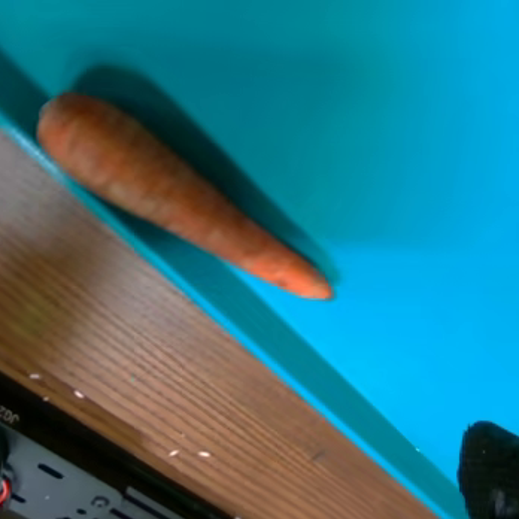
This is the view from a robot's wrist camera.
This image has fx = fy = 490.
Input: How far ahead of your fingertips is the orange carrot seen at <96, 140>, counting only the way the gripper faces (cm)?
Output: 8.9
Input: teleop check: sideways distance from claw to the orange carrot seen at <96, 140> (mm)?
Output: left 43
